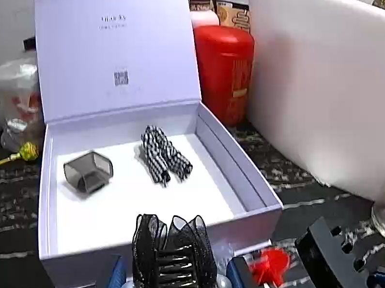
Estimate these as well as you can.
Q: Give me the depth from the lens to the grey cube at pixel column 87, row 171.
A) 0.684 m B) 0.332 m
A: B) 0.332 m
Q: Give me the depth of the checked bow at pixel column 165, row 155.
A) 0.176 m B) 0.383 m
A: B) 0.383 m
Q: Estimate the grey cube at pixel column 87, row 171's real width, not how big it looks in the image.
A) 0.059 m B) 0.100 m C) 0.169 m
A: A) 0.059 m
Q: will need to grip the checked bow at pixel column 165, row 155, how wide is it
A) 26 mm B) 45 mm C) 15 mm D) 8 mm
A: B) 45 mm
